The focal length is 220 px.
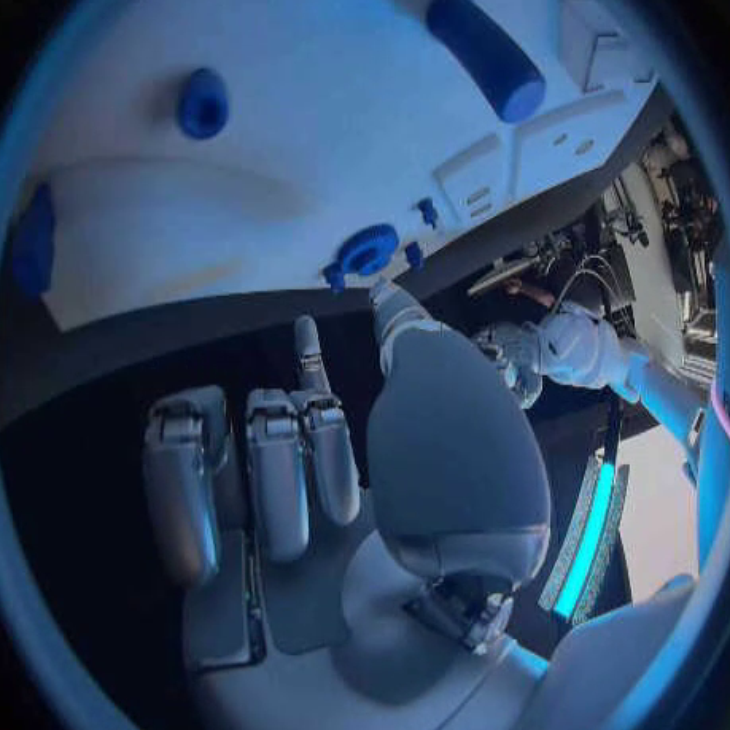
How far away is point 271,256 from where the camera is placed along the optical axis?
14.5 centimetres

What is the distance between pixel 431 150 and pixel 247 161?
0.341 feet

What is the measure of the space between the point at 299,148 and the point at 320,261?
0.12 metres

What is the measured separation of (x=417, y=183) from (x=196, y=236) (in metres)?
0.15

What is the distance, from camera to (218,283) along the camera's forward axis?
0.14 m

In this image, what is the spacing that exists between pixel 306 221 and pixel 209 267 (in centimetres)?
7.1

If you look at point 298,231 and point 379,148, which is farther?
point 298,231

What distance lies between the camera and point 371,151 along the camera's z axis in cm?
9.1

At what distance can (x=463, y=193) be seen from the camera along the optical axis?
0.15m

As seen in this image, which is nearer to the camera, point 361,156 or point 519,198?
point 361,156

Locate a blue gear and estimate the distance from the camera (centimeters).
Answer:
(369, 250), 18.2 centimeters

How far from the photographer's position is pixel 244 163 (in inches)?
2.64

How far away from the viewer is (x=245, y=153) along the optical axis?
0.208ft

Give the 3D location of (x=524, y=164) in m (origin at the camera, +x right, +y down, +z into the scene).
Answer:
(0.136, -0.138, 0.121)

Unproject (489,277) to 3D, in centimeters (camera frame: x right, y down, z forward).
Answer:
(93.2, -53.0, 139.7)

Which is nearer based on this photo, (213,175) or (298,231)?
(213,175)

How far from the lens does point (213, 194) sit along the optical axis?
72 mm

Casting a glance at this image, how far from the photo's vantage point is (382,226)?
0.560ft
